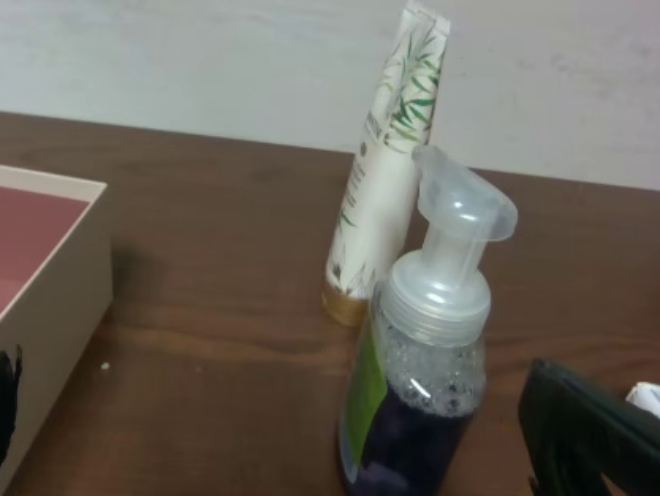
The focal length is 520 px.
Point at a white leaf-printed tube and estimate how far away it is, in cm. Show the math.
Location: (371, 228)
Edges: (348, 323), (426, 8)
Span in pixels = √((426 − 348)² + (323 − 8)²) = 325 px
Physical span ≈ 20.5 cm
Depth = focal length × physical span / span in pixels = 520 × 20.5 / 325 = 32.8 cm
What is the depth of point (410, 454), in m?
0.205
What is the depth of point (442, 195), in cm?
18.4
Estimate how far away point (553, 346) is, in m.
0.361
